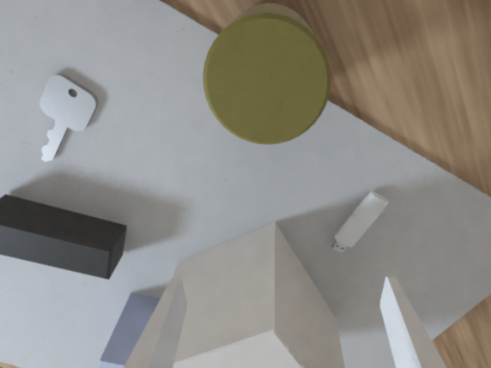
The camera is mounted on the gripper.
> Is the box at (256, 332) on the left or right of the gripper as seen in the photo?
Pretty sure it's left.
> Is the key at (65, 110) leftwards compared to the claw? (yes/no)
Yes
> How far do the fingertips need to slide left or right to match up with the spot at pixel (332, 254)? Report lengths in centimeters.
3.2 centimeters to the right, roughly.
> How far would the fingers have to move in a straight line to touch the cylinder at (267, 75)? Report lengths in centimeters.
Roughly 7.5 centimeters.
